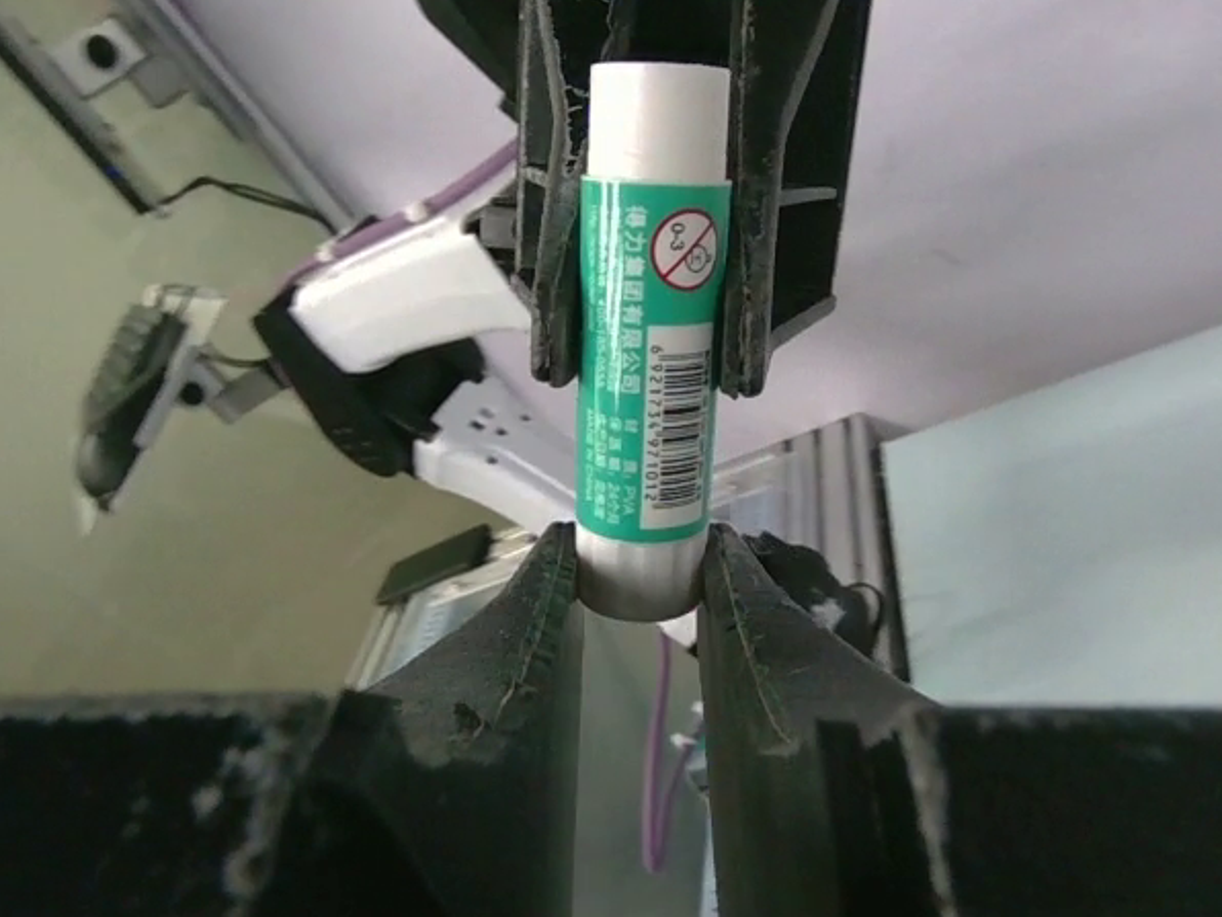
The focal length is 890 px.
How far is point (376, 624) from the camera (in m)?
0.97
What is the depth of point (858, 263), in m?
0.71
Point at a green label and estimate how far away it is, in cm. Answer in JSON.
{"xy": [648, 222], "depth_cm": 10.6}
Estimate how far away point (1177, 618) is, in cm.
49.9
